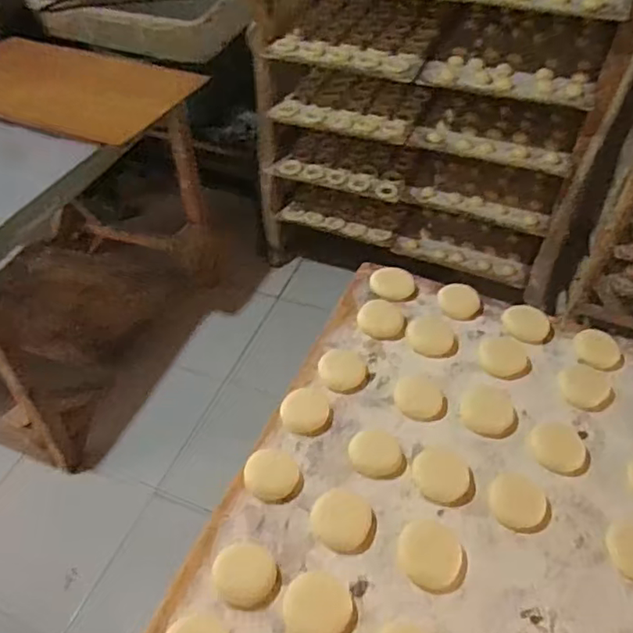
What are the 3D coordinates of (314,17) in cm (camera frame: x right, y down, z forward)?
(-0.6, -86.1, 166.6)

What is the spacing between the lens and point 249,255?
242.8 centimetres

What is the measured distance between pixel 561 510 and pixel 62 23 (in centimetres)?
206.9

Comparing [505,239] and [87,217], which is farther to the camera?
[87,217]

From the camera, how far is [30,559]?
1.604 metres

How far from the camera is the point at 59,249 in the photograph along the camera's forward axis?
2158 millimetres

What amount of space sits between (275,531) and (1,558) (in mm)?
1435

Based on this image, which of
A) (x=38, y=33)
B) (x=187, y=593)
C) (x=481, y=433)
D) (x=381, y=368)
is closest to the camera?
(x=187, y=593)

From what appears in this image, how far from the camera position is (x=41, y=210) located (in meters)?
1.282

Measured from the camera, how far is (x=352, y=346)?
0.632 m

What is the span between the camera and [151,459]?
1698mm

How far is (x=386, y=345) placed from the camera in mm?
632

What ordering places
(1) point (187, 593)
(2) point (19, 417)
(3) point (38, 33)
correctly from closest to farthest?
(1) point (187, 593)
(2) point (19, 417)
(3) point (38, 33)

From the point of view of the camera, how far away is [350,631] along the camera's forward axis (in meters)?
0.440

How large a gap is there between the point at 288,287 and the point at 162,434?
0.650 meters

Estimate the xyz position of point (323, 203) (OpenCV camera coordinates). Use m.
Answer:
(0.025, -0.379, 1.944)

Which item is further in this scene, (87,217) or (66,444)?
(87,217)

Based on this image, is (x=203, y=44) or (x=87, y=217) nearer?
(x=203, y=44)

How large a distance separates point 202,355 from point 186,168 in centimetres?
59.1

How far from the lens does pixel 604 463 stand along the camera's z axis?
1.761ft

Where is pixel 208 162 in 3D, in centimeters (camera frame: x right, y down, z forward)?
(-39.7, -56.4, 212.3)

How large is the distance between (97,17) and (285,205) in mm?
845

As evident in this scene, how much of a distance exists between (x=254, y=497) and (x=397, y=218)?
1516 millimetres
